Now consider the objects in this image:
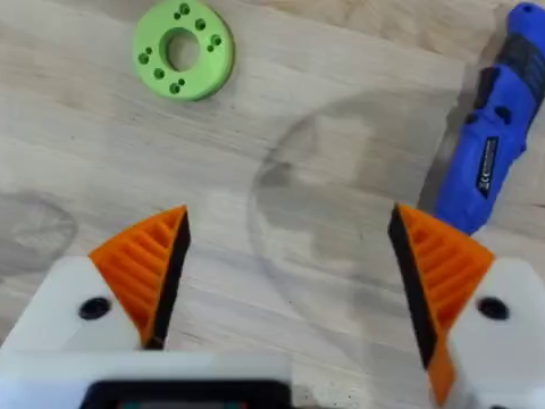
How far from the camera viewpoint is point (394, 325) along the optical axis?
16.46 inches

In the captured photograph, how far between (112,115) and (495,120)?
34.9 cm

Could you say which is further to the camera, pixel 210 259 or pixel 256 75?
pixel 210 259

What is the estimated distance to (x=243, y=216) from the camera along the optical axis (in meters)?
0.415

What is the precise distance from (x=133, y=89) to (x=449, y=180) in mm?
305

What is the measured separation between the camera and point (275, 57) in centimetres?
38.4

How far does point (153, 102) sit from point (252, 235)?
0.162m

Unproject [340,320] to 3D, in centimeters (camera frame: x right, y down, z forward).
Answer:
(6.9, 11.9, 42.4)

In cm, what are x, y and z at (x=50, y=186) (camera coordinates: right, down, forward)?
(-22.8, -1.8, 43.4)

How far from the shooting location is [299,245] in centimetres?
41.5

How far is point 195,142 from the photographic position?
1.336 feet

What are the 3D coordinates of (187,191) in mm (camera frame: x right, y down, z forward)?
(-84, -13, 417)

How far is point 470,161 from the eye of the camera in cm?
34.3

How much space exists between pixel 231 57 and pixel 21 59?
0.212 meters

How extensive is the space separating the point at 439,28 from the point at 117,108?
1.018 ft

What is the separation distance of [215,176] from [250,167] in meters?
0.036

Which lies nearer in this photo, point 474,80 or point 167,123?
point 474,80

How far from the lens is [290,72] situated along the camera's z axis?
38.5 cm

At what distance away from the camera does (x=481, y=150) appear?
339mm

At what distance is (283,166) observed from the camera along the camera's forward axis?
40.2 centimetres
